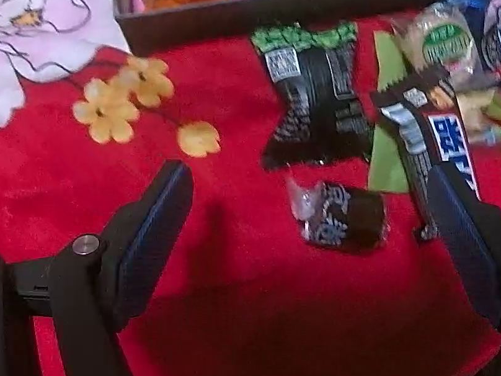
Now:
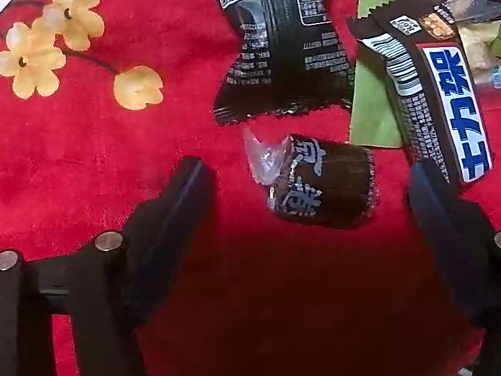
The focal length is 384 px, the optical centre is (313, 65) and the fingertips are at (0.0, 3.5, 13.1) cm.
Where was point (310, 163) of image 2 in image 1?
[339, 204]
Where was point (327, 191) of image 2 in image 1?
[351, 225]
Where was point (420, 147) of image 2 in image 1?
[423, 194]
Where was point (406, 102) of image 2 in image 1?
[413, 158]
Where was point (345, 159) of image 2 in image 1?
[365, 201]
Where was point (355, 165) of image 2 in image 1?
[373, 206]
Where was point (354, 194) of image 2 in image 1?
[370, 228]
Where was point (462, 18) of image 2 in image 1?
[462, 88]
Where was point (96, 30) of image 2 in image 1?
[166, 91]
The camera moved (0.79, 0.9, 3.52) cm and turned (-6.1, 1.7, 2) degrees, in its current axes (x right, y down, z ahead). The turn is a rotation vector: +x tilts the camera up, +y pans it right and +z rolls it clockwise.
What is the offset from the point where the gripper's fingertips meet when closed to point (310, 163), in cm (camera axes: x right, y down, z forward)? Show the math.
Match in image 1: (339, 204)
Lens distortion: small
With the camera's turn undone = (339, 204) rotated by (6.1, -1.7, -2) degrees = (331, 158)
Disparity in x = 331 - 310 = 21 px
Pixels from centre = 331 - 313 = 18 px
Depth = (focal length × move right - pixels from centre × move ahead) / disparity = (384 × 0.79 - 18 × 3.52) / 21 = (303.36 - 63.36) / 21 = 240 / 21 = 11.4 cm
Right of the camera = (x - centre x) × depth / focal length = (310 - 313) × 11.4 / 384 = -0.1 cm
Down from the camera = (y - centre y) × depth / focal length = (163 - 65) × 11.4 / 384 = 2.9 cm
Offset = (right, down, depth) - fingertips = (-0.1, 2.9, 11.4) - (0.0, 3.5, 13.1) = (-0.1, -0.6, -1.7) cm
If I closed now, would that point be between the fingertips? yes
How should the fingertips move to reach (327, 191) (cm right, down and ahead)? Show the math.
Match in image 1: (351, 225)
Lens distortion: too large to triangulate
Depth by eye ≈ 11.1 cm
Right of the camera ≈ 0.4 cm
Down from the camera ≈ 3.8 cm
Offset = (right, down, depth) - fingertips = (0.4, 3.8, 11.1) - (0.0, 3.5, 13.1) = (0.4, 0.3, -2.0) cm
If I closed now, would that point be between the fingertips? yes
